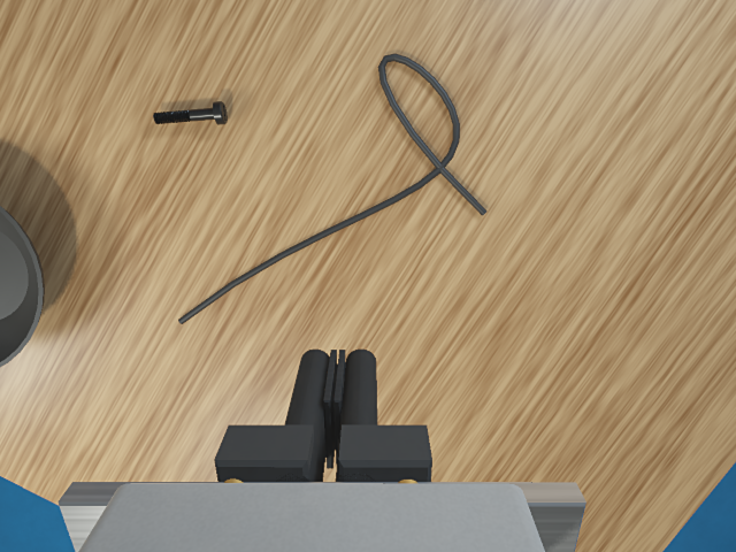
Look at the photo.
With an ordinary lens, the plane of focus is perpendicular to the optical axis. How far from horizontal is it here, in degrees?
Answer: 10 deg
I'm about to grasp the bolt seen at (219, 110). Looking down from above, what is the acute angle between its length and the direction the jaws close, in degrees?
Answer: 4 deg
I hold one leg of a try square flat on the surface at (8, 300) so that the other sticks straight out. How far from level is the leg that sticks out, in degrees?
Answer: 90 deg
